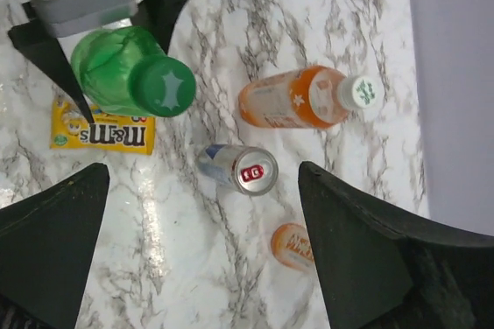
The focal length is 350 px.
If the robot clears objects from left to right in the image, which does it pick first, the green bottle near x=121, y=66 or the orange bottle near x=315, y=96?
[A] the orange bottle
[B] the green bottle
B
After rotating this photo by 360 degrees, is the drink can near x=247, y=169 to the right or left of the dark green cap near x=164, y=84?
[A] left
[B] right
B
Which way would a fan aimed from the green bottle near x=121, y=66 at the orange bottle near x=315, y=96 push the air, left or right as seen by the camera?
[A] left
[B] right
B
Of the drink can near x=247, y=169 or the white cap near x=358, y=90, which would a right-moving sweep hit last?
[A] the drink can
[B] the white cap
B
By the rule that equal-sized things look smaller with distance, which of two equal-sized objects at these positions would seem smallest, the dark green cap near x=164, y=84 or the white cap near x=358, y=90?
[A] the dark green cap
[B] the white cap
B
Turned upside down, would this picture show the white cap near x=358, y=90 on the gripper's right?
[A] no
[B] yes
A
